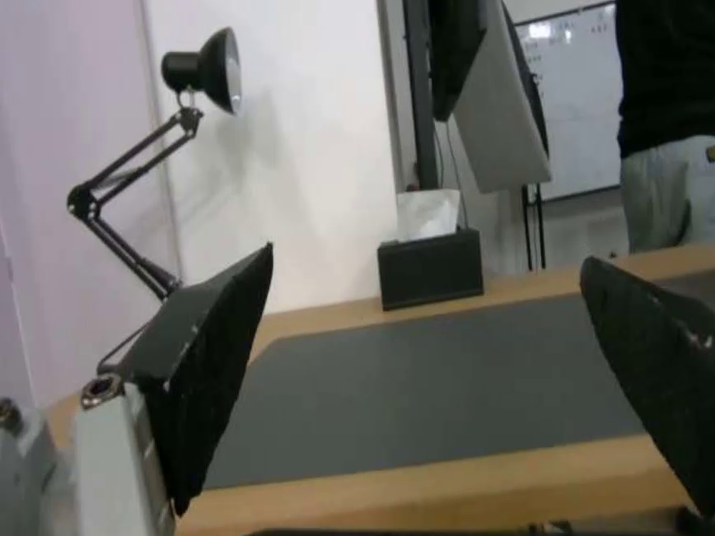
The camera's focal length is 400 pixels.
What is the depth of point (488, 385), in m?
0.411
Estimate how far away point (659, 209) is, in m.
1.200
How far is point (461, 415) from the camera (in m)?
0.367
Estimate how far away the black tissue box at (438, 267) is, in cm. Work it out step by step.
True span ≈ 19.3 cm
Edges: (380, 277), (480, 261)
Span in the image = sqrt((480 - 380)^2 + (277 - 261)^2) = 101 px
Depth = focal length * true span / span in the image = 400 * 19.3 / 101 = 76.4 cm
